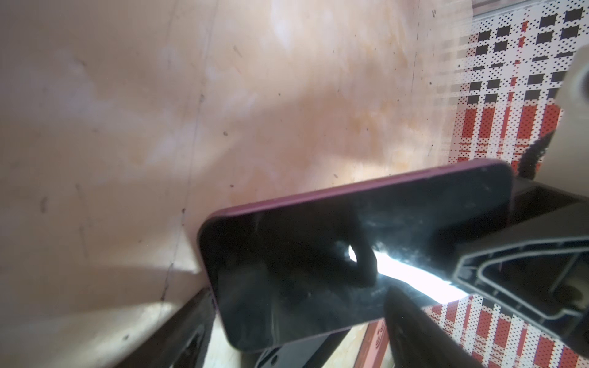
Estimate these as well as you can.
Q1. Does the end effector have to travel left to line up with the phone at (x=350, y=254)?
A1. Nope

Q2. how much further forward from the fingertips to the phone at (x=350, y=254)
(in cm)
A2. 0.9 centimeters

